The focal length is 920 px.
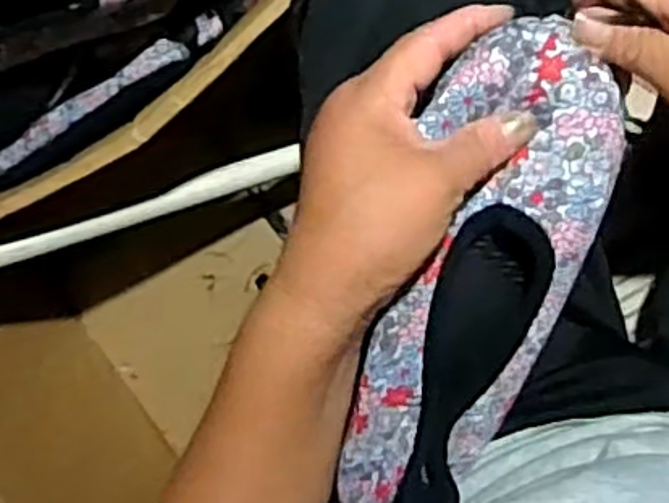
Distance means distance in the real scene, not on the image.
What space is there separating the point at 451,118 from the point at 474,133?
1.2cm

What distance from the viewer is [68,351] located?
964mm

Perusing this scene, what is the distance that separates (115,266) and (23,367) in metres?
0.15

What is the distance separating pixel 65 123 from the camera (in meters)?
0.68

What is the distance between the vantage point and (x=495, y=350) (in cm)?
42.1

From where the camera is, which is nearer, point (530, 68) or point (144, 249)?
point (530, 68)

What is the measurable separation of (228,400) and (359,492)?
0.10 meters

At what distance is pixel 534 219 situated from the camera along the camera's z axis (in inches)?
15.44

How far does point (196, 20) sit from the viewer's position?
71.2 cm

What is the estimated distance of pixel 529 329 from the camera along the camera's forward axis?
0.42m

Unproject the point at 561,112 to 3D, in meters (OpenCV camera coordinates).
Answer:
(0.097, -0.059, 0.382)

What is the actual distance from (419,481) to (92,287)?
64.4cm

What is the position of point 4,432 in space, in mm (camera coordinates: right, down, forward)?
(-281, 155, 855)

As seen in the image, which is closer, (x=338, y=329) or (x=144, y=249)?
(x=338, y=329)

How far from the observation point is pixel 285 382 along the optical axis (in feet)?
1.24

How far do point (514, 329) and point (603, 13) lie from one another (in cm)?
14.6

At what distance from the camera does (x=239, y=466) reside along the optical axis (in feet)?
1.29

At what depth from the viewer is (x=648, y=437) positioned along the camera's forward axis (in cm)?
43.0

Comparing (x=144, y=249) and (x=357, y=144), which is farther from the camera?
(x=144, y=249)

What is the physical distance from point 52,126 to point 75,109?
0.02m

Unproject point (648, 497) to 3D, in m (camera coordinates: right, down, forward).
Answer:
(0.131, 0.102, 0.372)
